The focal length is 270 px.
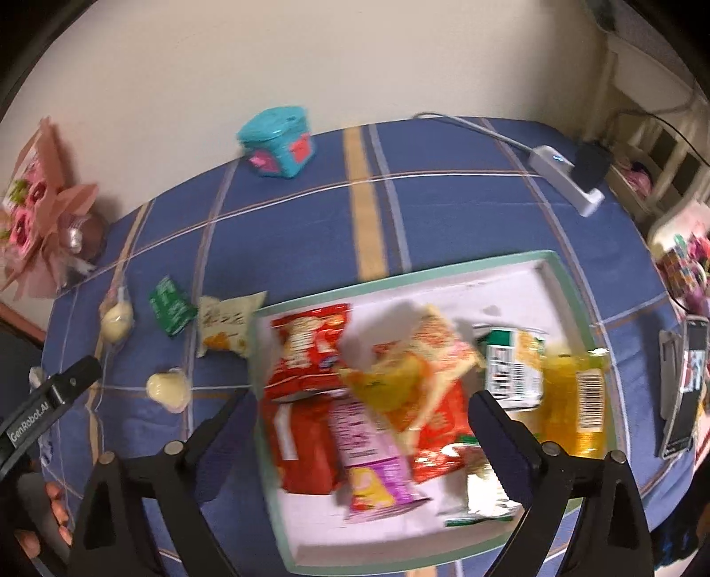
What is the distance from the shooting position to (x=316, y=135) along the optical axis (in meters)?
0.38

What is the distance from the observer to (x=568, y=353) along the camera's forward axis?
0.648 feet

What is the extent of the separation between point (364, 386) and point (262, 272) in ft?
0.60

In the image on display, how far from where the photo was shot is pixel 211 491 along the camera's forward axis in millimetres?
62

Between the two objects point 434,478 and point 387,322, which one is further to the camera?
point 387,322

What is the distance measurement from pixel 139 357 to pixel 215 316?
0.15 m

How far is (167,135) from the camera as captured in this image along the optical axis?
0.30m

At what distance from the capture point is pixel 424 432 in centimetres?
18.5

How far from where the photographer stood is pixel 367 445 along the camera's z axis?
6.49 inches

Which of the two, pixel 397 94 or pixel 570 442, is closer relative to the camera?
pixel 570 442

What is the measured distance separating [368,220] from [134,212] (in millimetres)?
517

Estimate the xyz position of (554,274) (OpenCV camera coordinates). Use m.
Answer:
(0.191, -0.037, 0.215)

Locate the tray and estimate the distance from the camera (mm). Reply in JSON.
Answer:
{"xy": [573, 293], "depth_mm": 196}

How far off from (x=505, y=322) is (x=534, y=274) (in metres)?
0.07

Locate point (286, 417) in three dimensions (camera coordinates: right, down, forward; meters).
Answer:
(-0.052, 0.075, 0.181)

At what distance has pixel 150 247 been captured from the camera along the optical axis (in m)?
0.34

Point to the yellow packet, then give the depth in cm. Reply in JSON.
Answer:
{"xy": [573, 400], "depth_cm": 14.9}

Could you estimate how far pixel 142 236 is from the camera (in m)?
0.35

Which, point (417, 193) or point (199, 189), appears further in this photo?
point (199, 189)
